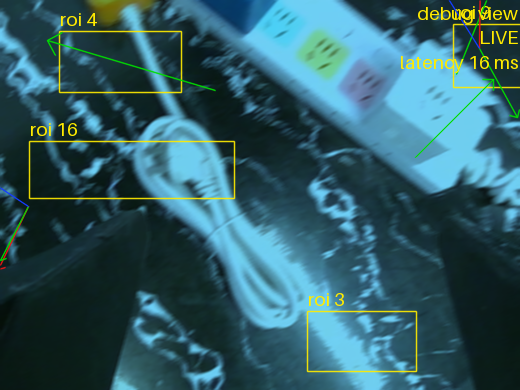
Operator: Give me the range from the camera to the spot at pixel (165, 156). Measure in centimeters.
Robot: 37
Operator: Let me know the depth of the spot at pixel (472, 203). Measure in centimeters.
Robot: 43
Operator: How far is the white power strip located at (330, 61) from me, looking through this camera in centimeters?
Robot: 40
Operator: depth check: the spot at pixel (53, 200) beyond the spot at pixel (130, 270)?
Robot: yes
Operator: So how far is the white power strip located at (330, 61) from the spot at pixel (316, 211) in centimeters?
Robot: 12
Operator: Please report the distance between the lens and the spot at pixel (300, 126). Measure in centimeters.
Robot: 42
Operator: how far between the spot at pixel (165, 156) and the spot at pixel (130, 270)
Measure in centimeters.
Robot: 23
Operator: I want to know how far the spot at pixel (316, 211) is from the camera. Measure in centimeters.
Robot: 41
